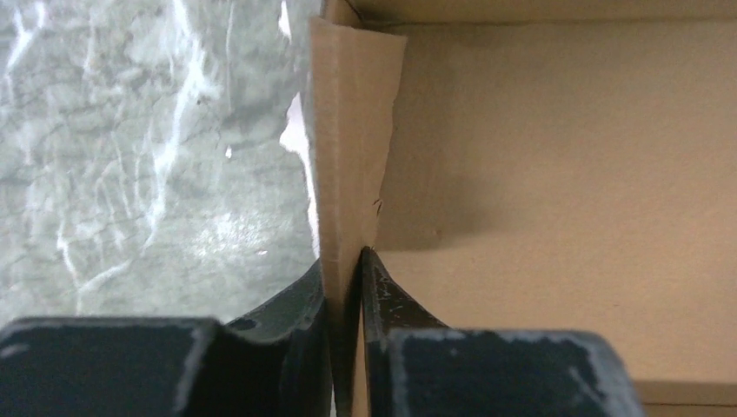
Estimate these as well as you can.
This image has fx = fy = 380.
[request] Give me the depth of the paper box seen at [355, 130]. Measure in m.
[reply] Roughly 0.098 meters from the viewpoint.
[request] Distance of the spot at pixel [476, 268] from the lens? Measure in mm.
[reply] The camera is 158 millimeters from the spot at pixel [476, 268].
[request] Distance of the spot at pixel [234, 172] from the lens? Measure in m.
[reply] Around 0.145 meters.
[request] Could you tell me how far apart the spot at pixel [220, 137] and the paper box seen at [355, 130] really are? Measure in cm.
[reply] I'd say 6.6 centimeters.
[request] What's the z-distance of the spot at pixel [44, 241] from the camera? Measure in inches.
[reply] 6.2 inches, roughly.
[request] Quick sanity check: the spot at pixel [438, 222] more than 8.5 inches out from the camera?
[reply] No
